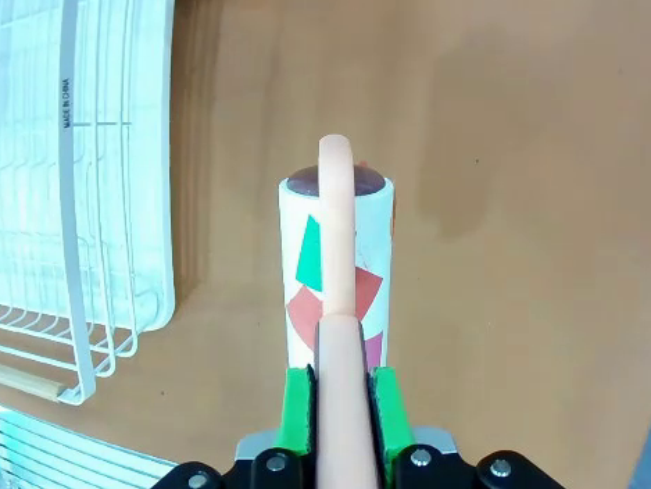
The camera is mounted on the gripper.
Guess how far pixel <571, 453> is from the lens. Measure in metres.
0.38 metres
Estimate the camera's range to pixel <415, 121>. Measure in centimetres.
38 centimetres
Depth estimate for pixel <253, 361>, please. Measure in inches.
17 inches
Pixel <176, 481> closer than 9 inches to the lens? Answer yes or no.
yes
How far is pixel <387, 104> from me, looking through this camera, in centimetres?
38 centimetres
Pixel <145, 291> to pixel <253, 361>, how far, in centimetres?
12 centimetres
